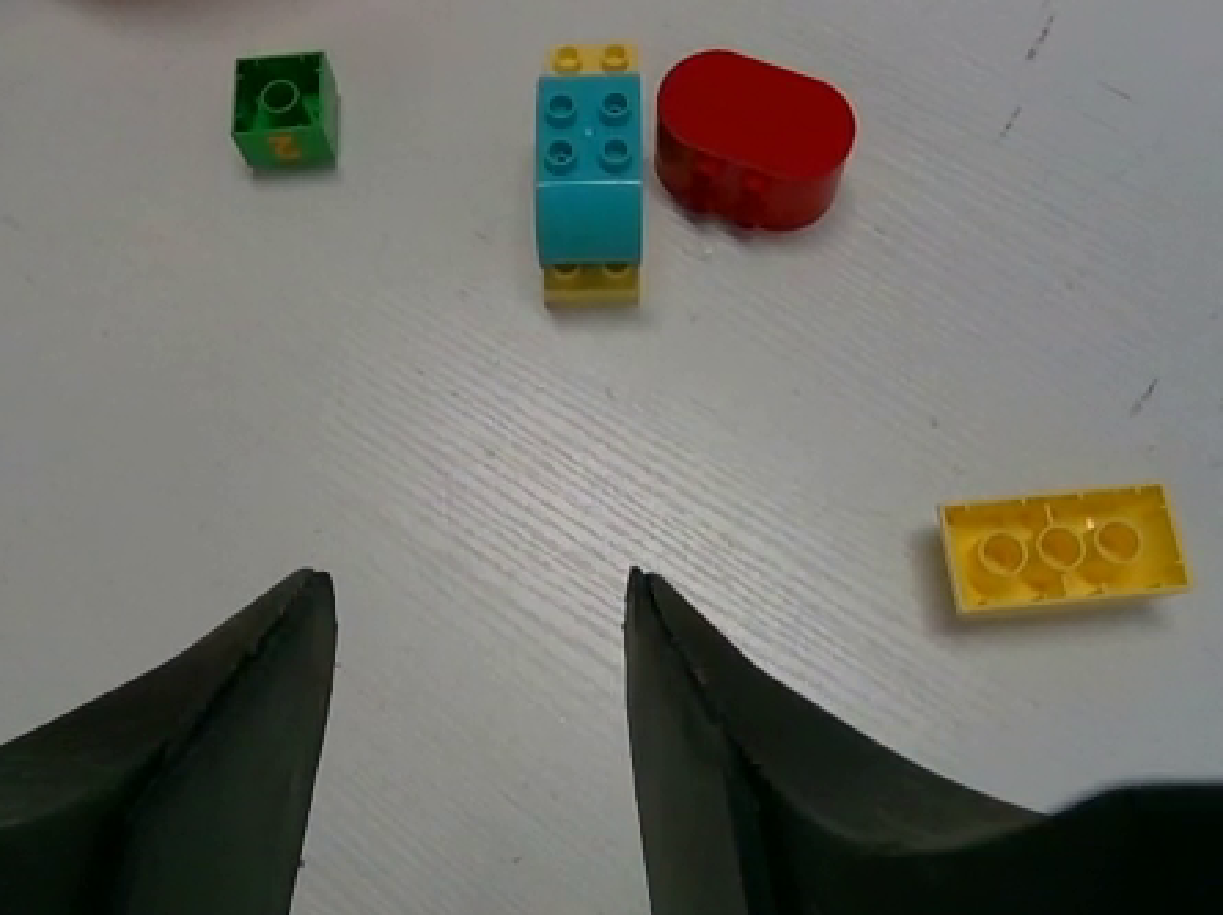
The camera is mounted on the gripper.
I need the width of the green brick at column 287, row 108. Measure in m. 0.036 meters
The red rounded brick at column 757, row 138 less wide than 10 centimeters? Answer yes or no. yes
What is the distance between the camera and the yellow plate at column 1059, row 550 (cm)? 30.8 centimeters
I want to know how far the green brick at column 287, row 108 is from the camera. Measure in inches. 14.3 inches
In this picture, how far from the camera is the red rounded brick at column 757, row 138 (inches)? 13.2 inches
